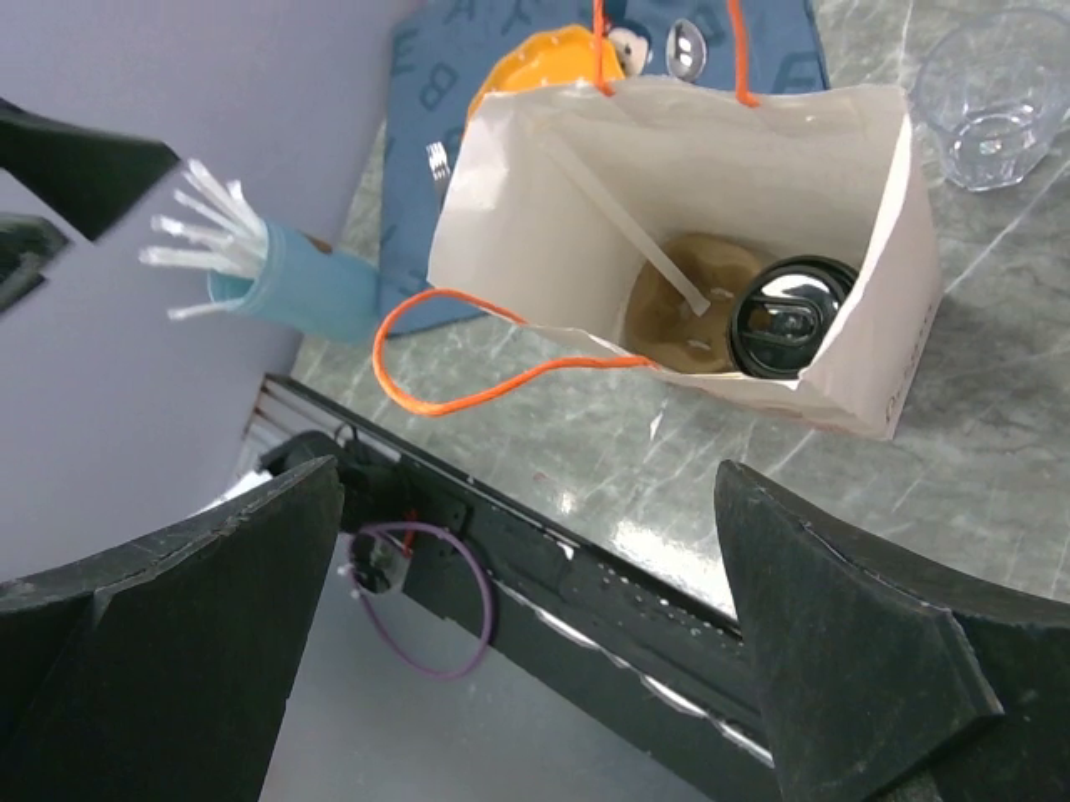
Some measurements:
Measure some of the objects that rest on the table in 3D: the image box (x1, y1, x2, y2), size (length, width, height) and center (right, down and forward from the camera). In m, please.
- white paper bag: [428, 77, 941, 438]; [0.226, 0.130, 0.268]; [0.113, -0.064, 0.406] m

